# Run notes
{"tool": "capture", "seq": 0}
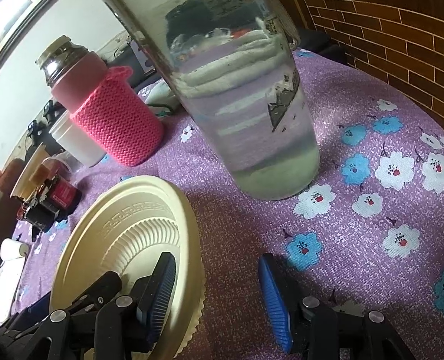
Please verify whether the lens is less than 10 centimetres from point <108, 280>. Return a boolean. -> false
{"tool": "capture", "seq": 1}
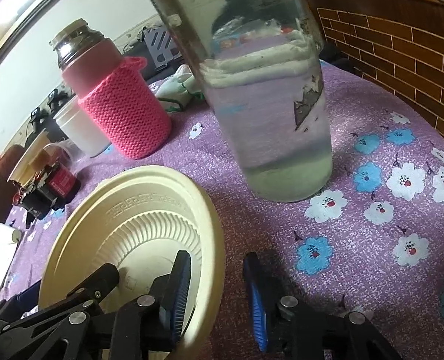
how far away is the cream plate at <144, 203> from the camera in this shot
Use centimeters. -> 15.6 centimetres
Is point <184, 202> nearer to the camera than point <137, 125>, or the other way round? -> point <184, 202>
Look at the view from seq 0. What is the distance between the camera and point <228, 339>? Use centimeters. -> 10.1 centimetres
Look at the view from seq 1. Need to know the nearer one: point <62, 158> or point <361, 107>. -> point <361, 107>
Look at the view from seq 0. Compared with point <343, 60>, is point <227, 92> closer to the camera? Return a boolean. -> true
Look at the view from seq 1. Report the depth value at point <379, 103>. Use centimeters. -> 15.0 centimetres
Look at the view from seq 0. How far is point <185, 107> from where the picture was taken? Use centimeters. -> 10.7 centimetres
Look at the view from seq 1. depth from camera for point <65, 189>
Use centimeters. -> 28.4 centimetres
